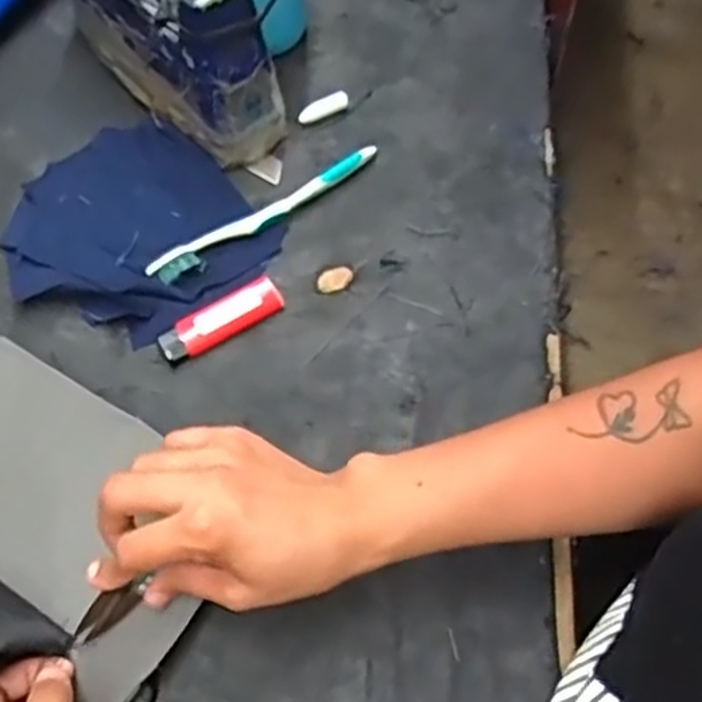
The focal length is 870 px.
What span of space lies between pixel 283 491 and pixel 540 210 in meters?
0.302

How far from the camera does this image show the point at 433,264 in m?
0.568

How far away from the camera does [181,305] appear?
544mm

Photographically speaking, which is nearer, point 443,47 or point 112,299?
point 112,299

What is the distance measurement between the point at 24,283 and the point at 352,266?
20.8 cm

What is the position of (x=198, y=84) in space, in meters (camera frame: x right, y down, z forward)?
(-0.097, -0.170, 0.557)

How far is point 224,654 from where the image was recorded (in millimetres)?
444

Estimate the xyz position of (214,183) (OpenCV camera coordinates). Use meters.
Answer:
(-0.092, -0.112, 0.588)

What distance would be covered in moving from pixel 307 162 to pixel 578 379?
94.5 cm

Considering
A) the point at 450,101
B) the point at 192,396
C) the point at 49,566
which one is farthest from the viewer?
the point at 450,101

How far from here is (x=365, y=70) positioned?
650 millimetres

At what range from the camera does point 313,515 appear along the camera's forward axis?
1.267 ft

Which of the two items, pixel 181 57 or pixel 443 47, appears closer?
pixel 181 57

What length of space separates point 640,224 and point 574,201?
4.92 inches

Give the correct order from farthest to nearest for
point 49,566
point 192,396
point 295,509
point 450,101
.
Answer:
point 450,101, point 192,396, point 49,566, point 295,509

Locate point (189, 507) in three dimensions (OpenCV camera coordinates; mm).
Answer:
(-70, 68, 370)

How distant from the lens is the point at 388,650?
17.43 inches

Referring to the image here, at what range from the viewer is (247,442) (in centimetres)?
40.2

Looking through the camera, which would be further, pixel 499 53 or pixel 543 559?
pixel 499 53

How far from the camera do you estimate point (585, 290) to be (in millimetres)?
1509

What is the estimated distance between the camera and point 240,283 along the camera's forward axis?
0.561 meters

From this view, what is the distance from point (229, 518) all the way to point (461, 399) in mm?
196

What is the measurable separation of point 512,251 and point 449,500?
0.231 metres
